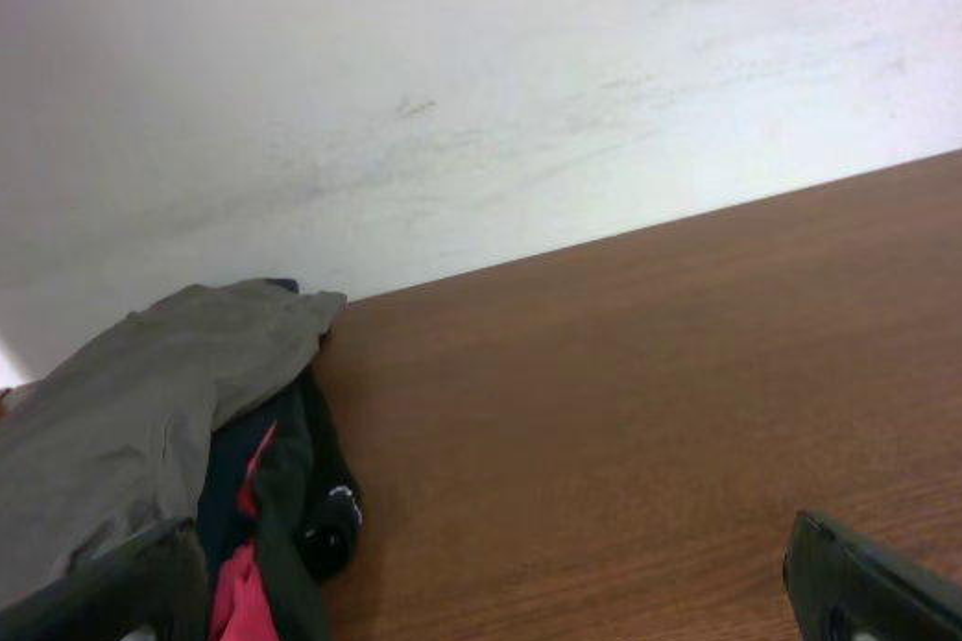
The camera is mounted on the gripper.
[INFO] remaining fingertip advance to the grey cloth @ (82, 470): 18.6 centimeters
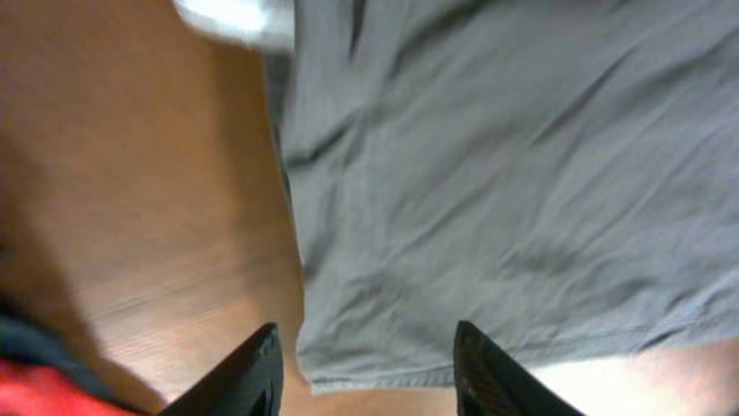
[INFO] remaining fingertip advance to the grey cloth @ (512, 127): 14.9 centimeters
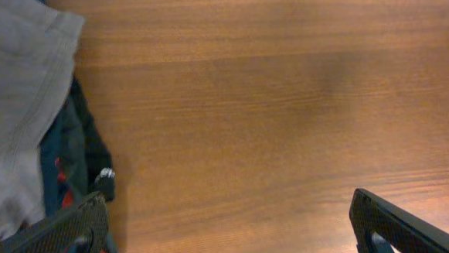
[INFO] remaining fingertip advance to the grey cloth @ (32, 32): 29.2 centimeters
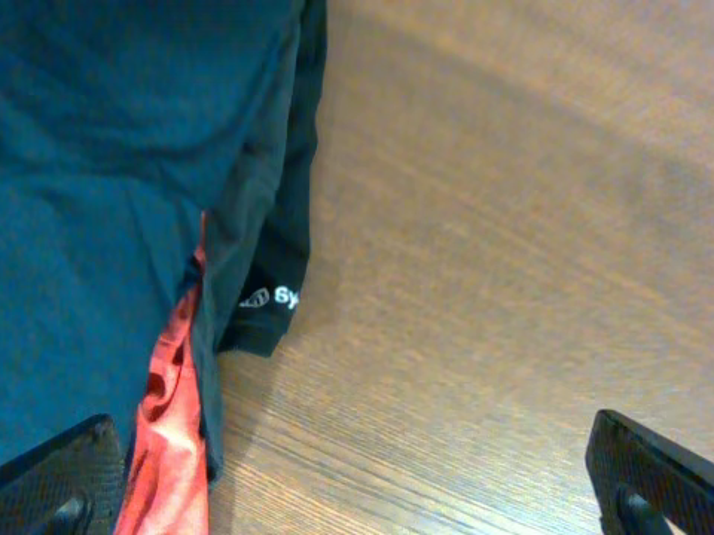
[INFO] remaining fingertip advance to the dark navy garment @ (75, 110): 16.8 centimeters
